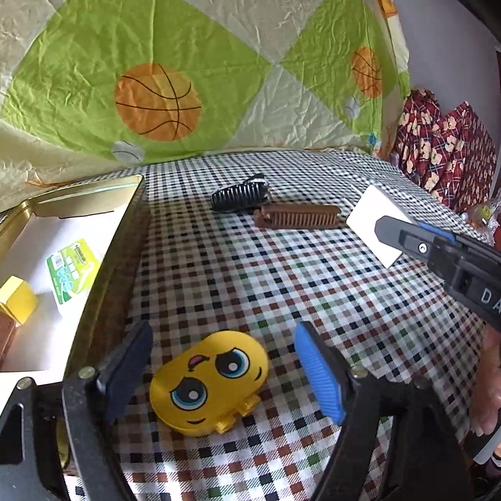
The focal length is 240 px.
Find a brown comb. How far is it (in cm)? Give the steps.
Position in the image: (275, 216)
Edges: (299, 229), (300, 204)
Span in pixels = sqrt((300 - 299)^2 + (229 - 204)^2) = 25 px
True span ≈ 2.7 cm
Depth = focal length * true span / span in pixels = 240 * 2.7 / 25 = 25.9 cm
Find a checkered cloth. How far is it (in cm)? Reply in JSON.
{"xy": [213, 272], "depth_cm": 20.1}
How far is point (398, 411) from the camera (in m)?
0.052
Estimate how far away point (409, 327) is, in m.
0.145
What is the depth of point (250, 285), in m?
0.189
